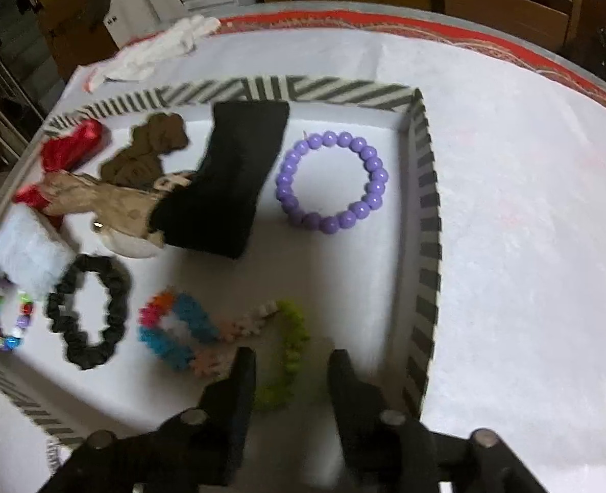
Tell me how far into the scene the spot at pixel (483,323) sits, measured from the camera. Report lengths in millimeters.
Approximately 133 millimeters
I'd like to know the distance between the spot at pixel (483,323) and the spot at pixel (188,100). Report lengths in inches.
Approximately 9.2 inches
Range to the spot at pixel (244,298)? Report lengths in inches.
Approximately 5.9 inches
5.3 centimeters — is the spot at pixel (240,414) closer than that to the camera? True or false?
False
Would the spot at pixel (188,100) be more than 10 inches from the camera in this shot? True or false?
False
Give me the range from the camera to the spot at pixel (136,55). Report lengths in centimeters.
Approximately 31.3 centimeters
